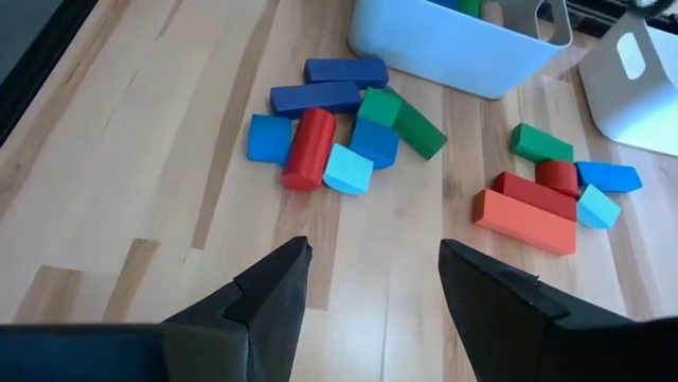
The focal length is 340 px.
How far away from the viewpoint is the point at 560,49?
29.6 cm

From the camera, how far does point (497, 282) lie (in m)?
0.073

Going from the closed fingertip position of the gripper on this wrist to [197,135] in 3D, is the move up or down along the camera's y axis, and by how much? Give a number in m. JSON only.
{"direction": "up", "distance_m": 0.064}

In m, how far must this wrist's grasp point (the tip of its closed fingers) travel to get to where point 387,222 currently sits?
0.172

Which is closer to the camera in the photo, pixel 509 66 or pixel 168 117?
pixel 168 117

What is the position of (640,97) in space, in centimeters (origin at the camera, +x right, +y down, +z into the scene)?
(30.1, -9.7, 34.5)

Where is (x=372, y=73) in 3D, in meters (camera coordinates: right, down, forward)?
(0.027, -0.111, 0.320)

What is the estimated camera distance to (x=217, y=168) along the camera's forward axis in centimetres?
26.1

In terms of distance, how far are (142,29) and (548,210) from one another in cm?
39.4

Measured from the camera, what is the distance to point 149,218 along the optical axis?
233mm

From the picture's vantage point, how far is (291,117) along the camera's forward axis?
0.287m

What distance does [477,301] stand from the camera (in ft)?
0.270

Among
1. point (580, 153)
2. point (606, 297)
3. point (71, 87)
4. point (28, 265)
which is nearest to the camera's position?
point (28, 265)

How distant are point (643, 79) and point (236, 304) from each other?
445 mm

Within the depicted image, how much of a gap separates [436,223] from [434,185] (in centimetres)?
3.7

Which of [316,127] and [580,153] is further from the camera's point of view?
[580,153]

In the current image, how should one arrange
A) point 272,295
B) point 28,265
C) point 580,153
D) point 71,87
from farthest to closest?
point 580,153 > point 71,87 > point 28,265 > point 272,295

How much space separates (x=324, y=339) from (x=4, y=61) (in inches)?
12.09

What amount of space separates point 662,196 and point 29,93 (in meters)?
0.605

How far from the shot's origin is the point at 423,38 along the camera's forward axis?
12.40 inches

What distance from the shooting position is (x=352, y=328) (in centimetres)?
23.7

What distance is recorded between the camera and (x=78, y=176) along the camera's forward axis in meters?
0.232

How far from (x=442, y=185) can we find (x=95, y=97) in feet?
0.952

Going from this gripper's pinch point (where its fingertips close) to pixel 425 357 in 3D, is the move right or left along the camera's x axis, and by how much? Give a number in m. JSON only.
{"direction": "right", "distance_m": 0.047}

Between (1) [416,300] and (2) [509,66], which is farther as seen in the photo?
(2) [509,66]

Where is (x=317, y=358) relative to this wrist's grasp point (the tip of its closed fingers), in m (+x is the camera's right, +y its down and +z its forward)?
(-0.028, 0.089, 0.114)

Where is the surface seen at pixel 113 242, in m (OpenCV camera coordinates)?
(-0.149, 0.032, 0.221)
